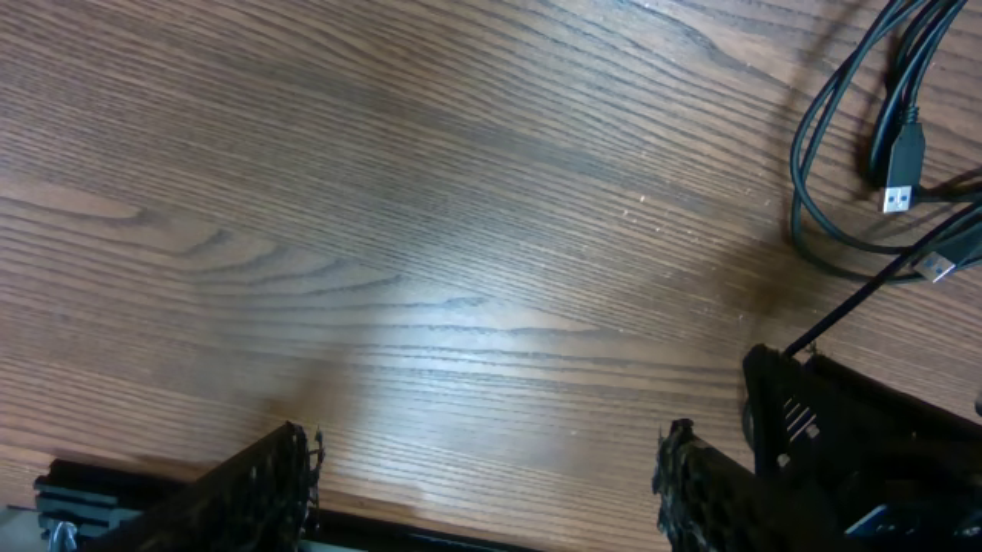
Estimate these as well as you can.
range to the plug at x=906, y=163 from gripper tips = 0.248 m
